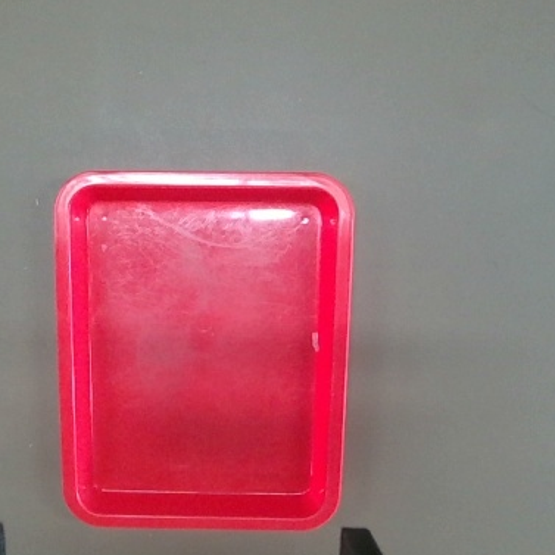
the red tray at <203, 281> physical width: 10.4 in
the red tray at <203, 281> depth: 21.2 in
